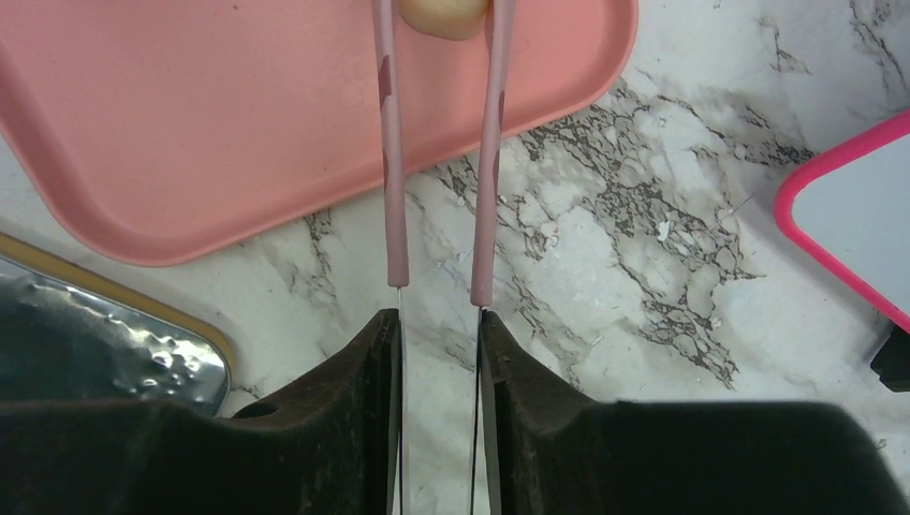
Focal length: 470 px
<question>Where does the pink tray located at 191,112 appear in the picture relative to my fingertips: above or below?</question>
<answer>above</answer>
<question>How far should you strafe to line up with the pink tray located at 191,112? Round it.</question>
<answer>9 centimeters to the left</answer>
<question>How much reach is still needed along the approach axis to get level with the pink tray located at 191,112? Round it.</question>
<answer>7 centimeters</answer>
